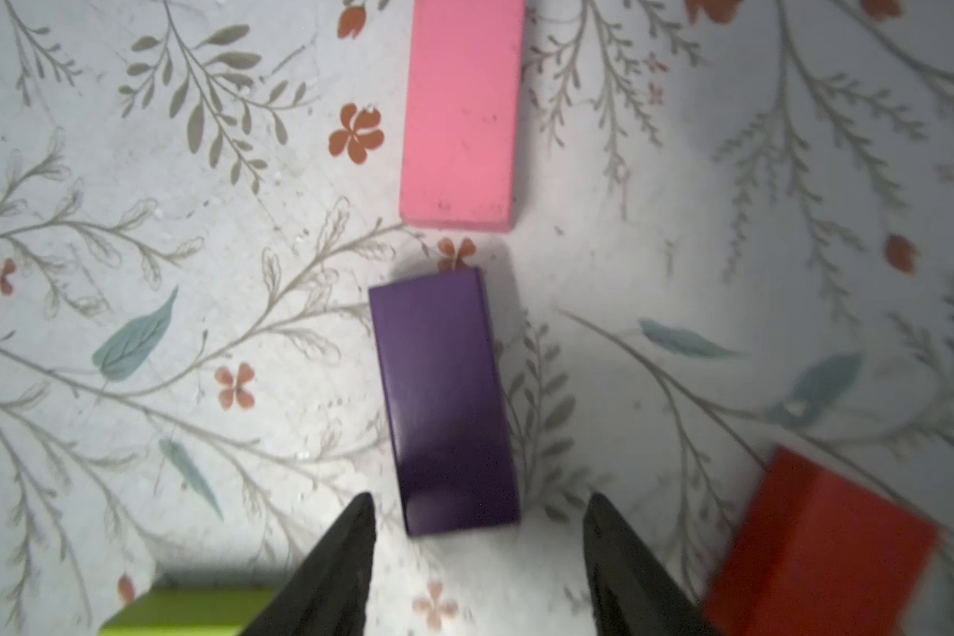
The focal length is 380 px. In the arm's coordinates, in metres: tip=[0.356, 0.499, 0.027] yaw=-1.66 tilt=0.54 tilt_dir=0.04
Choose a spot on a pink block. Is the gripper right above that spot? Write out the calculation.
Pink block: pixel (461, 96)
Spot straight below the gripper: (485, 515)
Error right in the image ≈ -0.006 m
Error up in the image ≈ 0.096 m
Image right, in the arm's axes = (cos(yaw), sin(yaw)) = (cos(-1.66), sin(-1.66)) = (-0.089, -0.996)
Image up, in the arm's axes = (-sin(yaw), cos(yaw)) = (0.996, -0.089)
Move = error right × image right + error up × image up = -0.006 × (-0.089, -0.996) + 0.096 × (0.996, -0.089) = (0.096, -0.003) m
Target = tip + move = (0.356, 0.499) + (0.096, -0.003) = (0.452, 0.496) m
Distance to move = √(0.096² + (-0.003)²) = 0.096 m
Lined up (within 0.02 m)? 0.096 ≥ 0.02, so no
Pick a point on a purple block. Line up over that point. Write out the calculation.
Purple block: pixel (448, 404)
Spot straight below the gripper: (485, 515)
Error right in the image ≈ -0.008 m
Error up in the image ≈ 0.026 m
Image right, in the arm's axes = (cos(yaw), sin(yaw)) = (cos(-1.66), sin(-1.66)) = (-0.089, -0.996)
Image up, in the arm's axes = (-sin(yaw), cos(yaw)) = (0.996, -0.089)
Move = error right × image right + error up × image up = -0.008 × (-0.089, -0.996) + 0.026 × (0.996, -0.089) = (0.027, 0.006) m
Target = tip + move = (0.356, 0.499) + (0.027, 0.006) = (0.383, 0.505) m
Distance to move = √(0.027² + 0.006²) = 0.028 m
Lined up already (within 0.02 m)? 0.028 ≥ 0.02, so no
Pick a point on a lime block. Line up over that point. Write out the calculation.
Lime block: pixel (187, 618)
Spot straight below the gripper: (485, 515)
Error right in the image ≈ -0.080 m
Error up in the image ≈ -0.029 m
Image right, in the arm's axes = (cos(yaw), sin(yaw)) = (cos(-1.66), sin(-1.66)) = (-0.089, -0.996)
Image up, in the arm's axes = (-sin(yaw), cos(yaw)) = (0.996, -0.089)
Move = error right × image right + error up × image up = -0.080 × (-0.089, -0.996) + (-0.029) × (0.996, -0.089) = (-0.022, 0.082) m
Target = tip + move = (0.356, 0.499) + (-0.022, 0.082) = (0.334, 0.581) m
Distance to move = √((-0.022)² + 0.082²) = 0.085 m
Lined up already (within 0.02 m)? 0.085 ≥ 0.02, so no
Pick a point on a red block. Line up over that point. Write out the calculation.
Red block: pixel (819, 546)
Spot straight below the gripper: (485, 515)
Error right in the image ≈ 0.075 m
Error up in the image ≈ -0.001 m
Image right, in the arm's axes = (cos(yaw), sin(yaw)) = (cos(-1.66), sin(-1.66)) = (-0.089, -0.996)
Image up, in the arm's axes = (-sin(yaw), cos(yaw)) = (0.996, -0.089)
Move = error right × image right + error up × image up = 0.075 × (-0.089, -0.996) + (-0.001) × (0.996, -0.089) = (-0.008, -0.075) m
Target = tip + move = (0.356, 0.499) + (-0.008, -0.075) = (0.348, 0.424) m
Distance to move = √((-0.008)² + (-0.075)²) = 0.075 m
Lined up already (within 0.02 m)? 0.075 ≥ 0.02, so no
